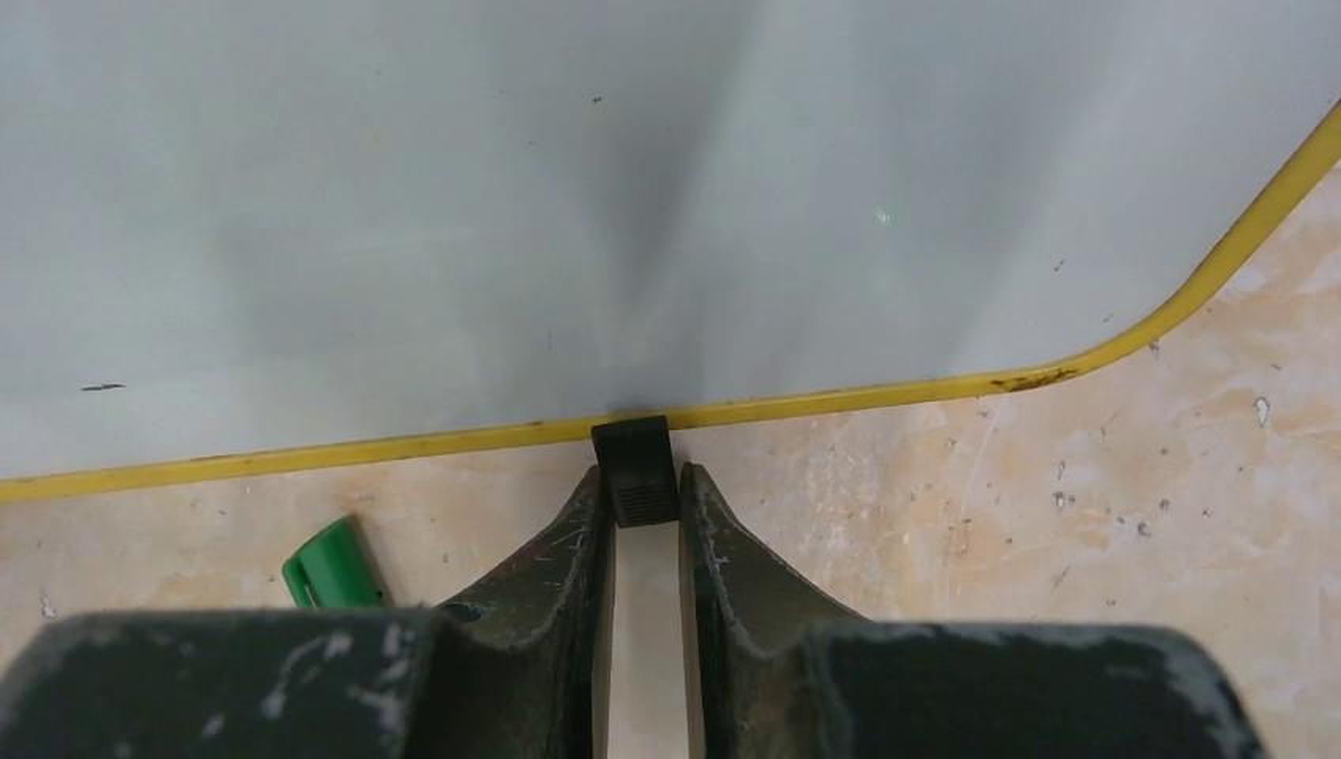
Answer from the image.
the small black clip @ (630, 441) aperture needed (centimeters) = 1.4
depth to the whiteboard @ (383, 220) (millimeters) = 92
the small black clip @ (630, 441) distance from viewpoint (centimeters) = 12.3
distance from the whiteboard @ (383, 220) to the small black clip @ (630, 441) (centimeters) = 5.5
